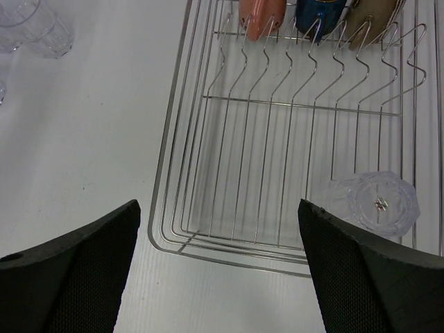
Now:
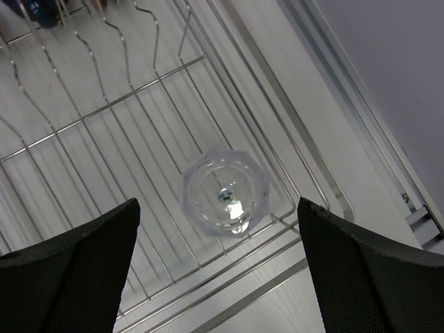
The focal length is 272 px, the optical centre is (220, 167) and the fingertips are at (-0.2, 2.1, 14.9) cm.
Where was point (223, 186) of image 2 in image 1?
[379, 197]
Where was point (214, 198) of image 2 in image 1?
[372, 202]
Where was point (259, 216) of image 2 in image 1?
[401, 232]
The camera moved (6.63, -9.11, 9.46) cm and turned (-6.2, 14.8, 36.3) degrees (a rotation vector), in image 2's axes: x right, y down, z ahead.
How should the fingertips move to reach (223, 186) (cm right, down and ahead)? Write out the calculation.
Same point in image 1: (379, 197)
Lens distortion: small
Without the rotation = (379, 197) rotated by (6.2, -14.8, -36.3) degrees = (280, 97)
Disparity in y = 97 − 186 = -89 px
Pixels from centre = 97 − 167 = -70 px
Depth = (focal length × move down − pixels from centre × move ahead) ÷ disparity = (272 × (-9.11) − (-70) × 9.46) ÷ (-89) = (-2477.92 − (-662.2)) ÷ (-89) = -1815.72 ÷ (-89) = 20.4 cm
Right of the camera = (x − centre x) × depth ÷ focal length = (223 − 220) × 20.4 ÷ 272 = 0.2 cm
Down from the camera = (y − centre y) × depth ÷ focal length = (186 − 167) × 20.4 ÷ 272 = 1.4 cm
From the fingertips = (right, down, depth) − fingertips = (0.2, 1.4, 20.4) − (-0.2, 2.1, 14.9) = (0.4, -0.7, 5.5) cm
Between the fingers? no
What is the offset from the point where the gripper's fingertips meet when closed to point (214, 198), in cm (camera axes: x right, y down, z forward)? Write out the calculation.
Same point in image 1: (372, 202)
Lens distortion: small
Without the rotation = (372, 202) rotated by (6.2, -14.8, -36.3) degrees = (278, 105)
Disparity in y = 105 − 198 = -93 px
Pixels from centre = 105 − 167 = -62 px
Depth = (focal length × move down − pixels from centre × move ahead) ÷ disparity = (272 × (-9.11) − (-62) × 9.46) ÷ (-93) = (-2477.92 − (-586.52)) ÷ (-93) = -1891.4 ÷ (-93) = 20.3 cm
Right of the camera = (x − centre x) × depth ÷ focal length = (214 − 220) × 20.3 ÷ 272 = -0.4 cm
Down from the camera = (y − centre y) × depth ÷ focal length = (198 − 167) × 20.3 ÷ 272 = 2.3 cm
From the fingertips = (right, down, depth) − fingertips = (-0.4, 2.3, 20.3) − (-0.2, 2.1, 14.9) = (-0.2, 0.2, 5.4) cm
Between the fingers? no
